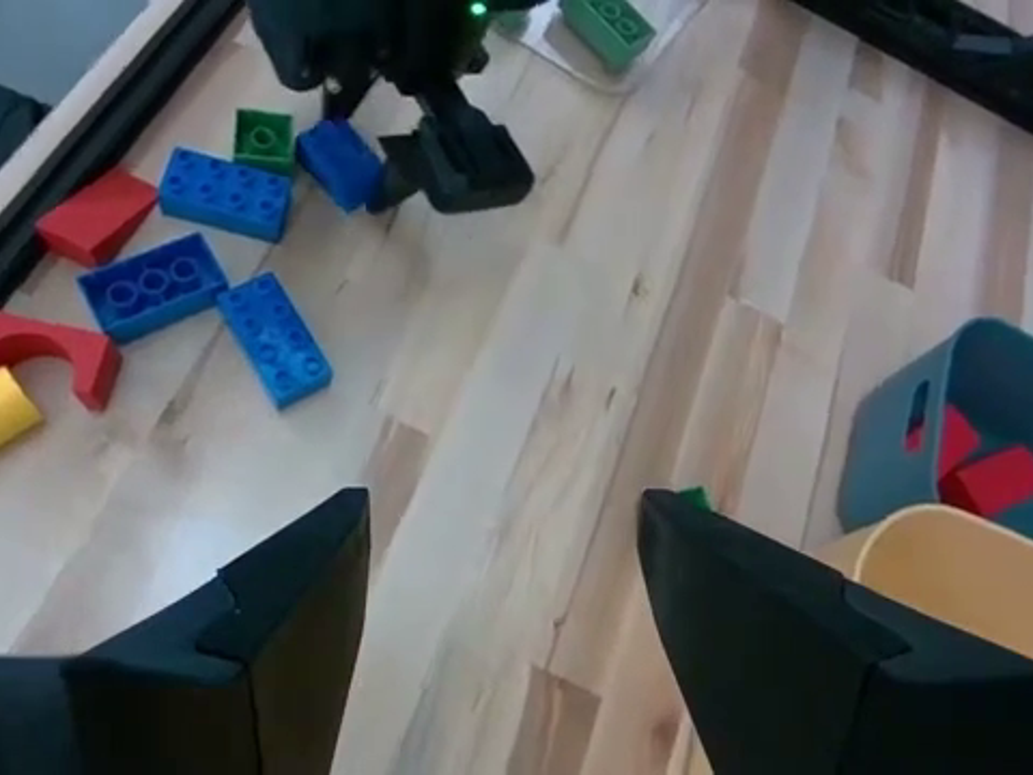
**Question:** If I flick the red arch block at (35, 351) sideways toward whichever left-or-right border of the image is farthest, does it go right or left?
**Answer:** right

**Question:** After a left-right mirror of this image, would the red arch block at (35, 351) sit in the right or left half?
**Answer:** right

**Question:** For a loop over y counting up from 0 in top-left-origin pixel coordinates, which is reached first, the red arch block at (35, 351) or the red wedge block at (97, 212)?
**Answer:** the red wedge block

